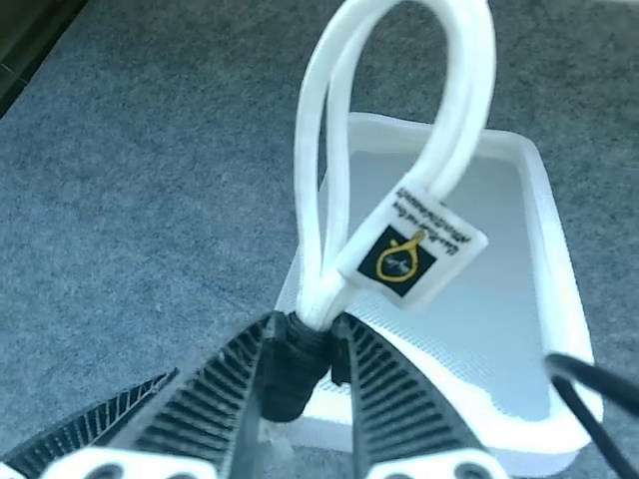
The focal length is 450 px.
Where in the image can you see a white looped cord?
(330, 150)

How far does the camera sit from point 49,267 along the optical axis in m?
0.380

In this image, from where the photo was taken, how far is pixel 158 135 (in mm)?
395

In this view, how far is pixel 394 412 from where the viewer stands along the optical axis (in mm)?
90

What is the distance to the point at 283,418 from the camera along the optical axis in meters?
0.132

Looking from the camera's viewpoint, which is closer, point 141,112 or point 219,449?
point 219,449

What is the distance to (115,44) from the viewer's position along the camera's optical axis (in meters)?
0.459

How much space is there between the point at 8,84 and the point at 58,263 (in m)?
0.249

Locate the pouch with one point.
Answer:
(480, 299)

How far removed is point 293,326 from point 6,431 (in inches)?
13.33

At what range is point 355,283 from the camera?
11.2 cm

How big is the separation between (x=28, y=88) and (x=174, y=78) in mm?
191

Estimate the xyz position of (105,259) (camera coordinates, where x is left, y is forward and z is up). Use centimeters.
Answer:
(18.3, 36.5, -1.7)

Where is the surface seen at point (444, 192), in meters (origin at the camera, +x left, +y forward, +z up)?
(-0.024, 0.096, 0.010)

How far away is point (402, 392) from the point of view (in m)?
0.095

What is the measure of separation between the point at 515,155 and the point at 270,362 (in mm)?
234

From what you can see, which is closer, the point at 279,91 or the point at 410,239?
the point at 410,239

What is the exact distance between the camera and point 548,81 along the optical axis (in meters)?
0.300

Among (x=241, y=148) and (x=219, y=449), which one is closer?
(x=219, y=449)
